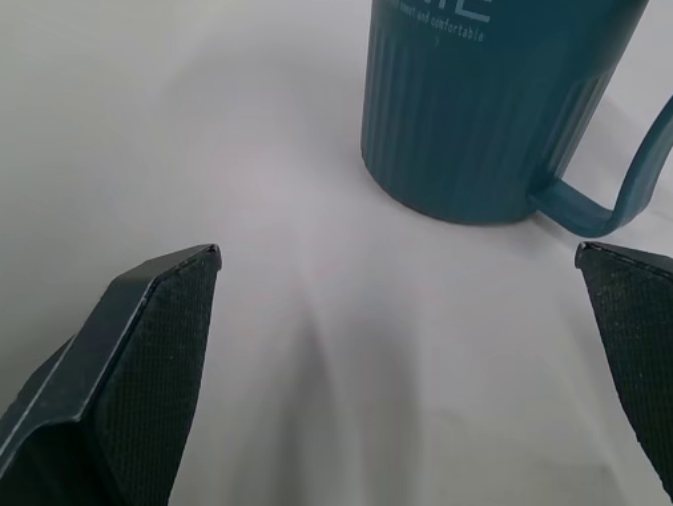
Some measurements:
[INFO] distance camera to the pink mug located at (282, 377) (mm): Not in the image
[INFO] more distant: the point at (627, 286) or the blue-grey ceramic mug located at (495, 64): blue-grey ceramic mug located at (495, 64)
